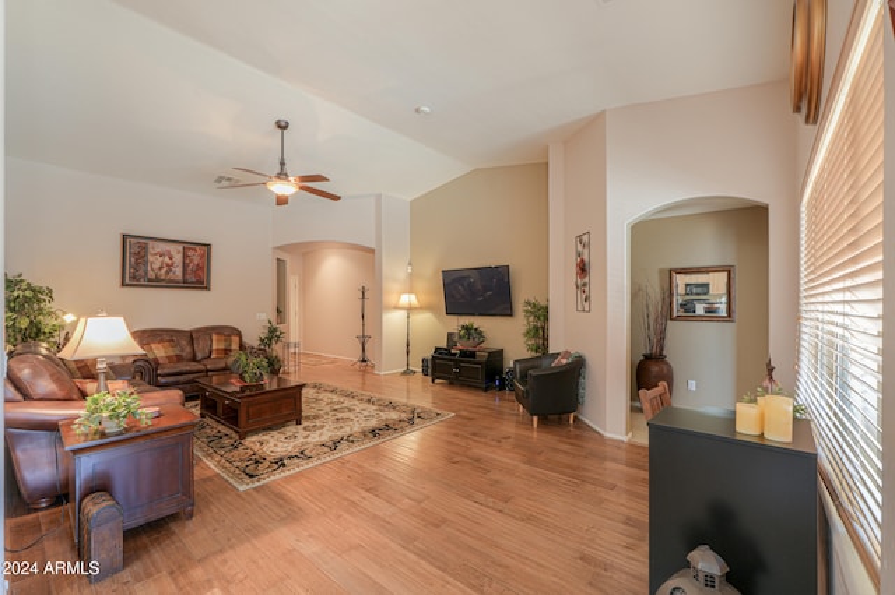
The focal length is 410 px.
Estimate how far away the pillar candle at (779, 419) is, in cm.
142.9
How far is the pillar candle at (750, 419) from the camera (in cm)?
150.5
